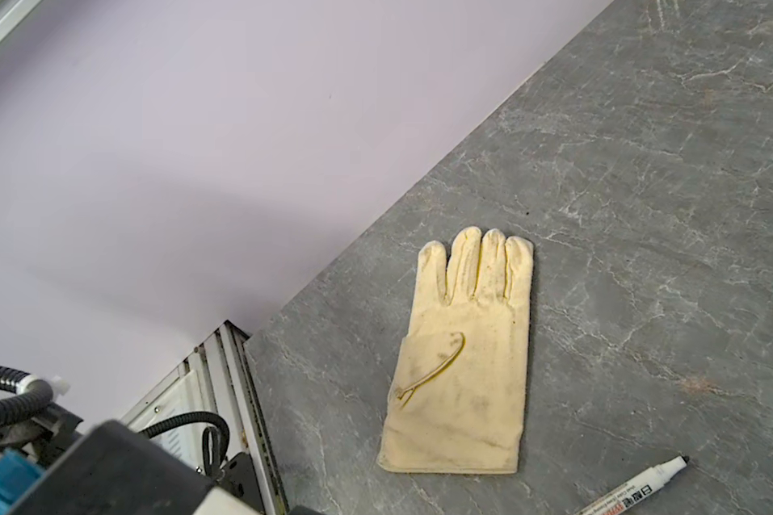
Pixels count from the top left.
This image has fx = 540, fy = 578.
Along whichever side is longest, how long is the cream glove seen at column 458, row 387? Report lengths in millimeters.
237 mm
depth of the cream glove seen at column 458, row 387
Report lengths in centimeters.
48.7 cm
